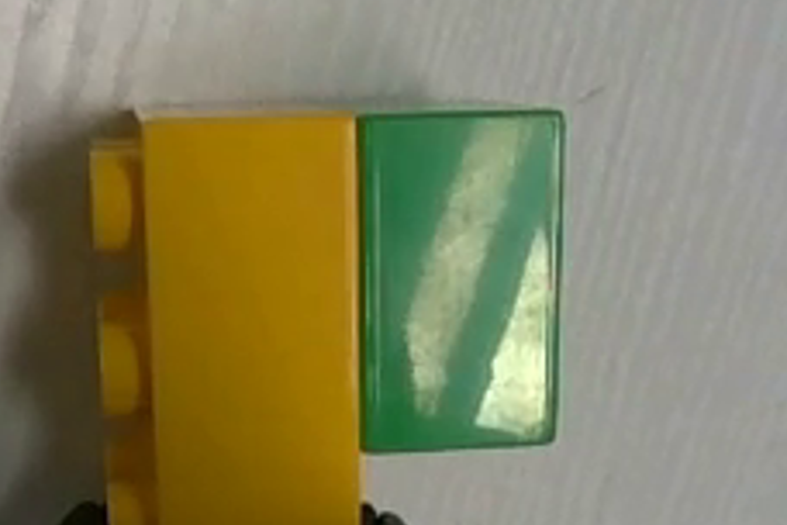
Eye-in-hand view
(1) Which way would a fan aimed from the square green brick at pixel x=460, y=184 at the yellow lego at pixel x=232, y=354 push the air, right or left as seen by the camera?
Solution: left
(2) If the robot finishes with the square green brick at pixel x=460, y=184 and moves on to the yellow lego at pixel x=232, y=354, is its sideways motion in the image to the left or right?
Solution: left
